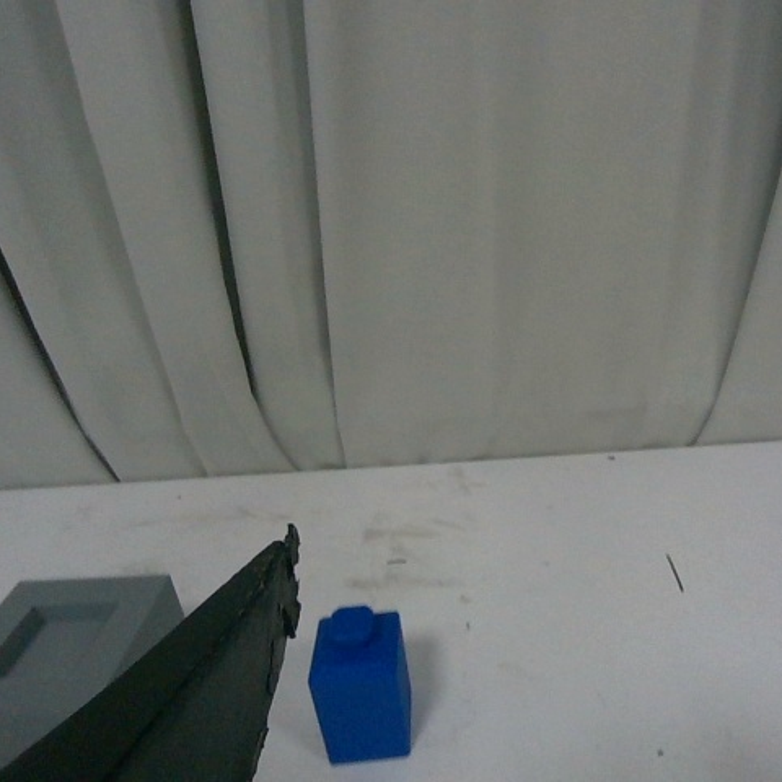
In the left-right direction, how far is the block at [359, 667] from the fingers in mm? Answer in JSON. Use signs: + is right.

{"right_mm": -70}

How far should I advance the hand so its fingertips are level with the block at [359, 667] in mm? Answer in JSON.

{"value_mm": 138}

